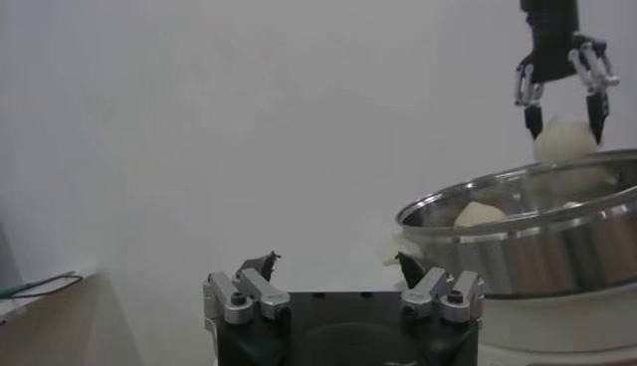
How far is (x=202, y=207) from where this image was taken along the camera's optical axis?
701 mm

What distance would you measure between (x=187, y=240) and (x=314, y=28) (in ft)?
1.720

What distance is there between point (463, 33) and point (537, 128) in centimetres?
37.5

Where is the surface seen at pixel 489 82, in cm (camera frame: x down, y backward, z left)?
(-24.1, -74.0, -38.7)

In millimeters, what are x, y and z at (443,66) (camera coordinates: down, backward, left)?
(-273, -729, -278)

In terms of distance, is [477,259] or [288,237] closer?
[477,259]

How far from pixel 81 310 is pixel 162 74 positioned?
53.8 cm

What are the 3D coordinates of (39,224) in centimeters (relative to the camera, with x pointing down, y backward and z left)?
(7.6, -69.0, 59.3)

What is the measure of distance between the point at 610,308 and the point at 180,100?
2.389 ft

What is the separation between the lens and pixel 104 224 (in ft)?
2.276

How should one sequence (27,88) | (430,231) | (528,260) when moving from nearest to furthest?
1. (528,260)
2. (430,231)
3. (27,88)

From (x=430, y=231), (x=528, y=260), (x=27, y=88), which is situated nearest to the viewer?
(x=528, y=260)

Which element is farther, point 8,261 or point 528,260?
point 8,261

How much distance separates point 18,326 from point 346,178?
75.1cm

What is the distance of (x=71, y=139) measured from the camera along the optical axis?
0.678 meters

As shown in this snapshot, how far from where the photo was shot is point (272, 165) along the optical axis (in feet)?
2.306

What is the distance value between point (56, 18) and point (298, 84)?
0.503 metres

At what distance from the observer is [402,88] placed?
72.3cm

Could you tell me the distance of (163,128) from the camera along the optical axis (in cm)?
68.4

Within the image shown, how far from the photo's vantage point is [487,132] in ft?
2.450

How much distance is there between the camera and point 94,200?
68.9 cm

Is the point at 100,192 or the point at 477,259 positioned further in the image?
the point at 100,192

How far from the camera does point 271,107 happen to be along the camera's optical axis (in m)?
0.694
